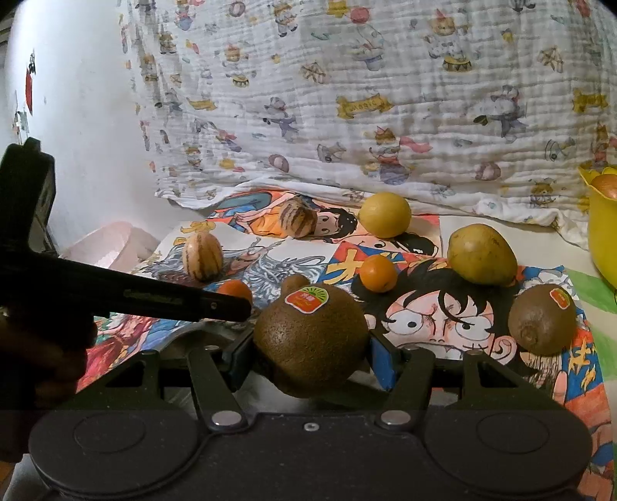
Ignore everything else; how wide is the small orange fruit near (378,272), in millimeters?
35 millimeters.
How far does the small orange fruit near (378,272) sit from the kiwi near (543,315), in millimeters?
145 millimeters.
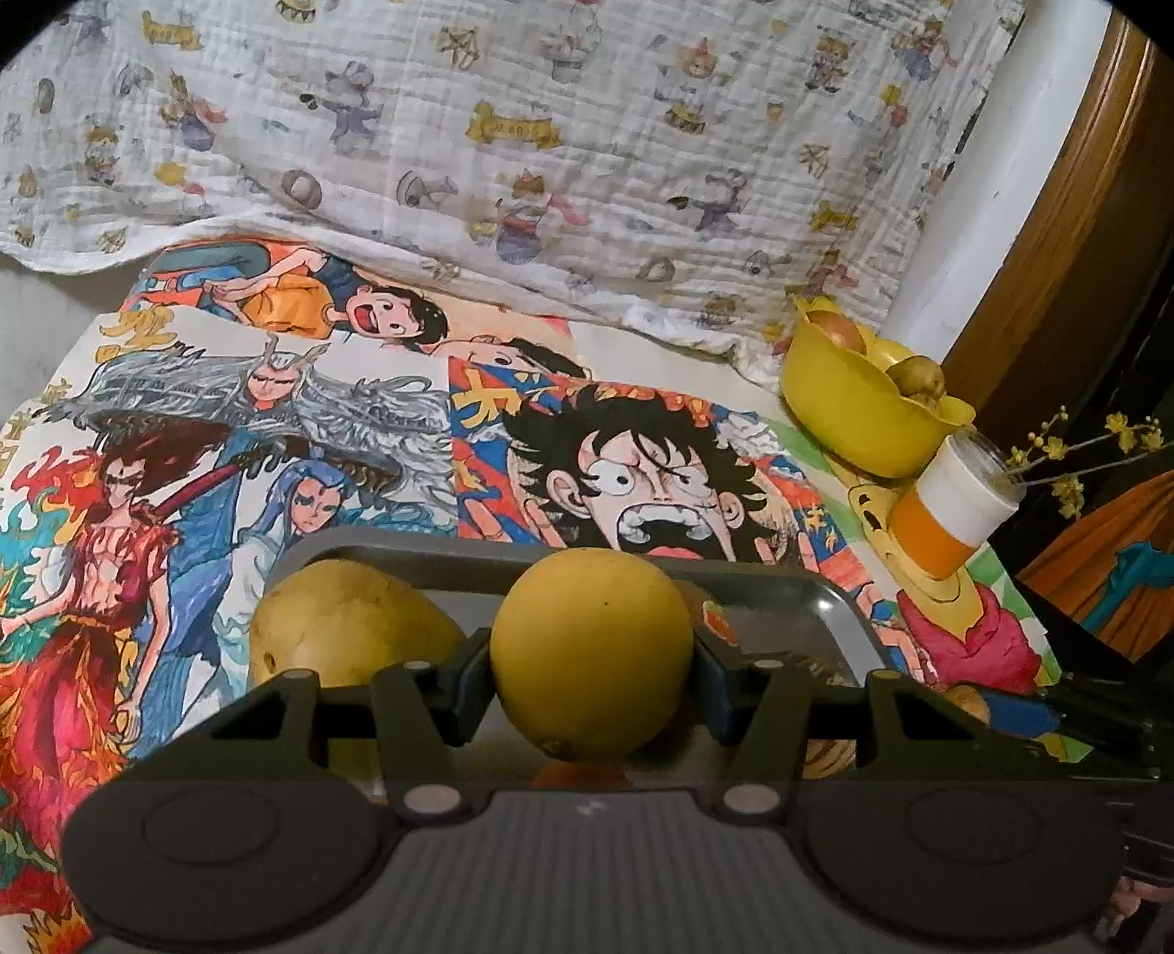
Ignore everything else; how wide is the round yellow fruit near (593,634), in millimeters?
49 millimeters.
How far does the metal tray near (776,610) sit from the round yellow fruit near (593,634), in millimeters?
193 millimeters.
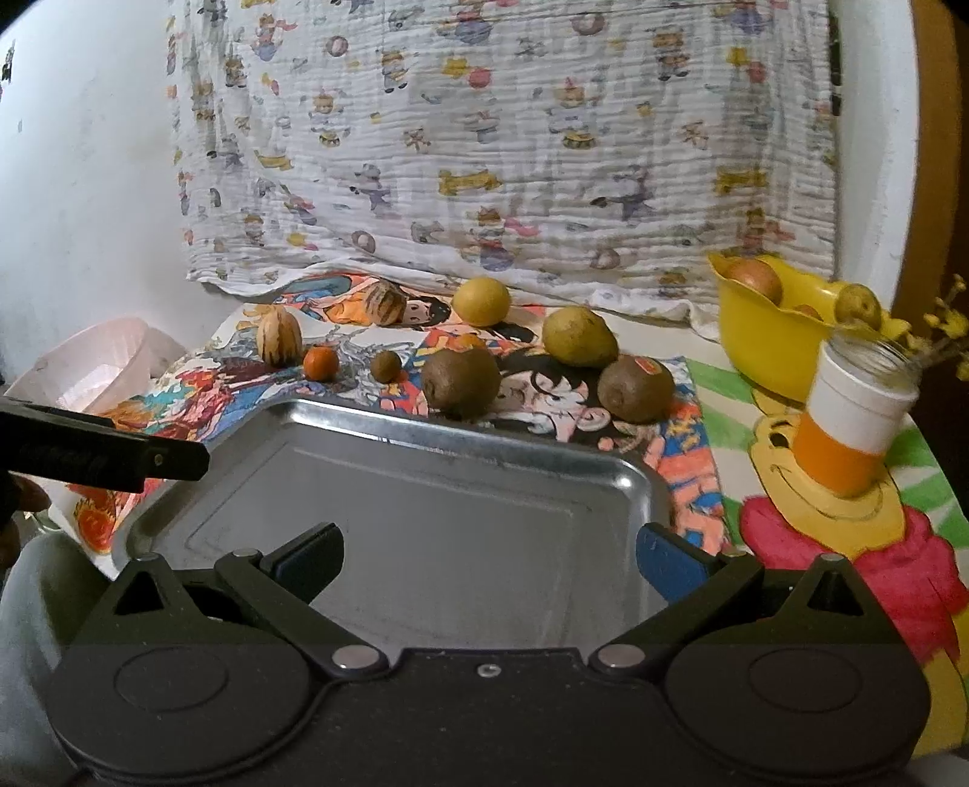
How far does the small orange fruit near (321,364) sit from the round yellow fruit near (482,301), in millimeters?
185 millimeters.
